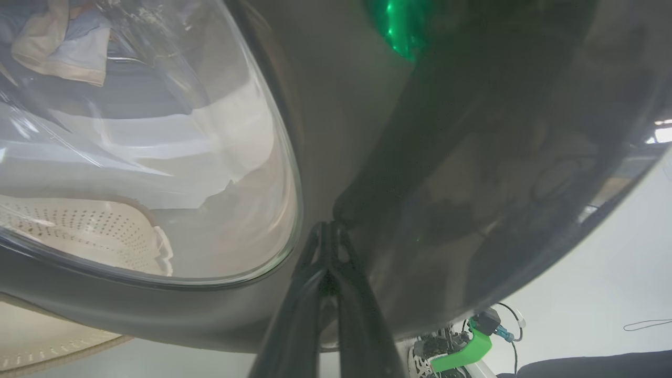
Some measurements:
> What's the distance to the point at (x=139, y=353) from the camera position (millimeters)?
440
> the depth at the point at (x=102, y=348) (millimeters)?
409
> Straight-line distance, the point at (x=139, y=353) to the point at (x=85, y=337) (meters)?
0.091
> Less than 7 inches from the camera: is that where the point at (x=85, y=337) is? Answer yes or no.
No.
